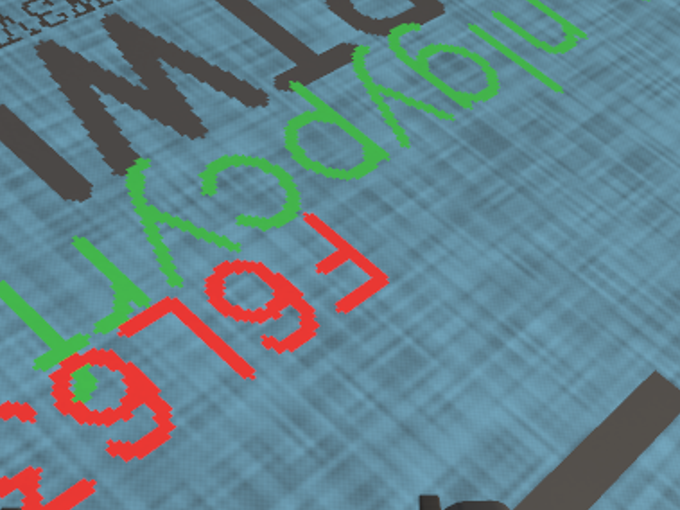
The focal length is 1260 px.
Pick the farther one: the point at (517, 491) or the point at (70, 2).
point at (70, 2)
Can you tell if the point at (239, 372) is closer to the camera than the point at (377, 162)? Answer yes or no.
Yes
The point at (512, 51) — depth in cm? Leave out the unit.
21.2
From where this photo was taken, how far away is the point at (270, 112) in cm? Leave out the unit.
18.7
